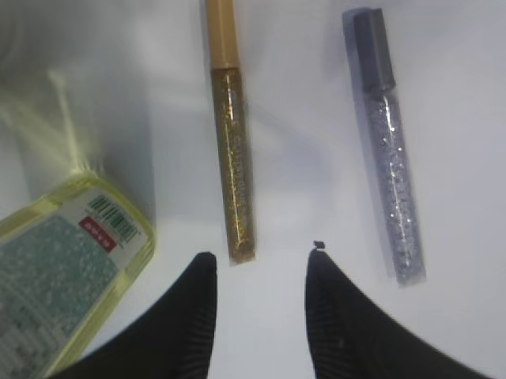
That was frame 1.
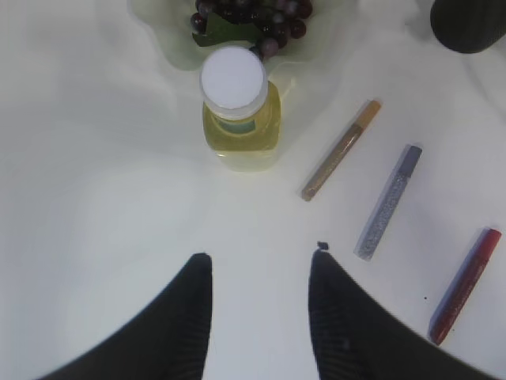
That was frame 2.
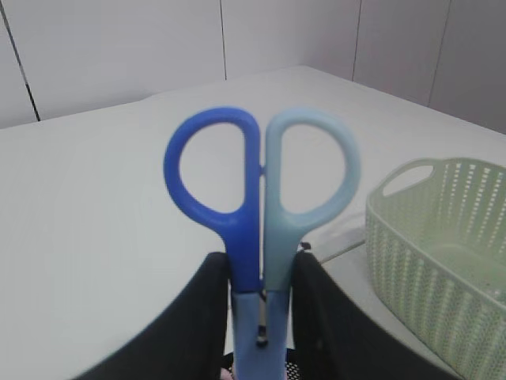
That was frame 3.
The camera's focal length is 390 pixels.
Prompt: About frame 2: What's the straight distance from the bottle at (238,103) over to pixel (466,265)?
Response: Approximately 0.319 m.

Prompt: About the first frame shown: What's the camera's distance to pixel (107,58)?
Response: Approximately 0.189 m.

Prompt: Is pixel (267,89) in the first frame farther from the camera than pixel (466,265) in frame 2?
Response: No.

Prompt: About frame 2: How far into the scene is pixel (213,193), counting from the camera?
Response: Approximately 0.422 m.

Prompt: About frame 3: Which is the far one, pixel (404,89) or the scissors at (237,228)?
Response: Pixel (404,89).

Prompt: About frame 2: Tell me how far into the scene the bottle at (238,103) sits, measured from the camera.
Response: Approximately 0.226 m.

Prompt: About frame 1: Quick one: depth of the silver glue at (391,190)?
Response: Approximately 0.182 m.

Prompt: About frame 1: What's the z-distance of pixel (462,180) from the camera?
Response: Approximately 0.184 m.

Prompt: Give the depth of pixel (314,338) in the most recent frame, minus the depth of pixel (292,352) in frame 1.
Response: -0.140 m.

